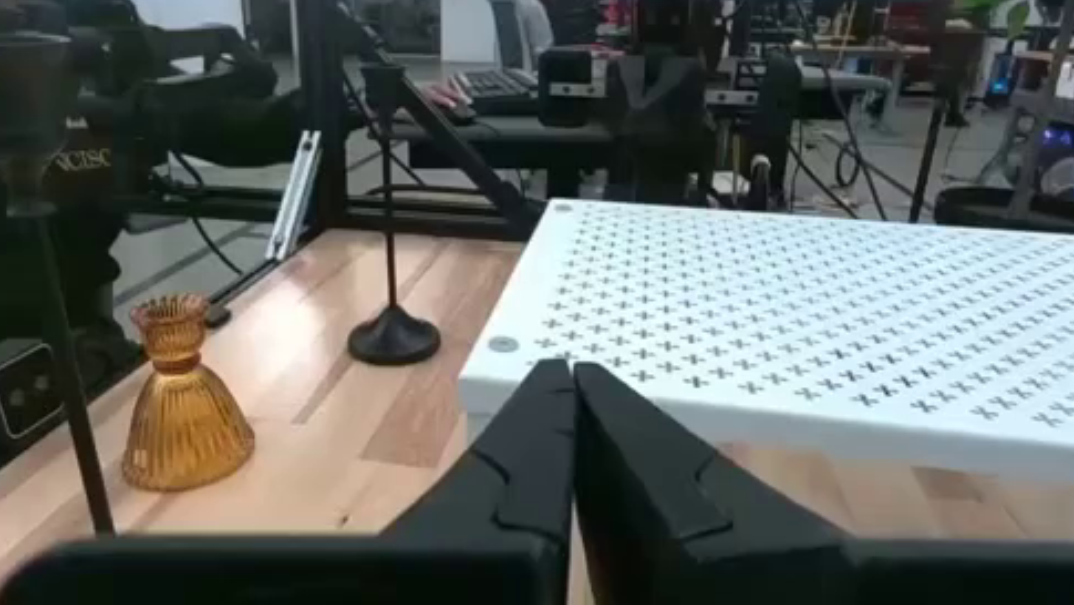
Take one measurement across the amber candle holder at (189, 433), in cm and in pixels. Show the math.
Physical size ≈ 9.9 cm
Opposite edges: (188, 295), (188, 488)
Size in the image = 488 - 295 = 193 px
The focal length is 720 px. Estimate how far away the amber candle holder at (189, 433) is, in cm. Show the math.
Depth = focal length * physical size / size in the image = 720 * 9.9 / 193 = 36.9 cm
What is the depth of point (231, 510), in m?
0.35
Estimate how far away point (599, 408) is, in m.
0.09
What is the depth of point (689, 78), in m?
0.54
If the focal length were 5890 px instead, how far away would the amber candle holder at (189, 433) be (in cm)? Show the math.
Depth = focal length * physical size / size in the image = 5890 * 9.9 / 193 = 302.1 cm
